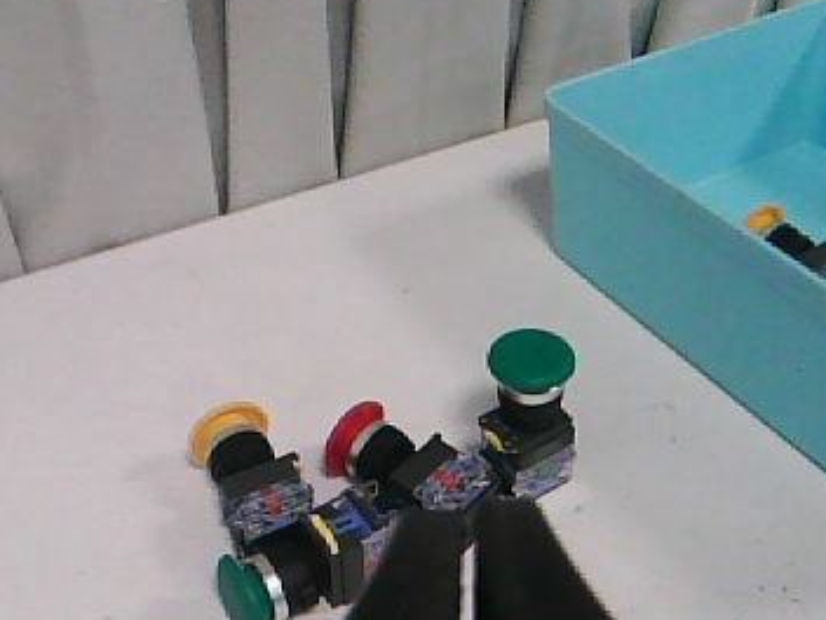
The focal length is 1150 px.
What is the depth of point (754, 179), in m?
0.70
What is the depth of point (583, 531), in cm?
50.7
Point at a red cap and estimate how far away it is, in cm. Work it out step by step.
Pixel: (369, 412)
Opposite edges: (327, 468), (372, 402)
Size in pixels = √((372 - 327)² + (468 - 402)²) = 80 px
Physical size ≈ 3.5 cm
Depth = focal length · physical size / size in pixels = 1150 · 3.5 / 80 = 50.3 cm
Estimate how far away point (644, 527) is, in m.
0.51
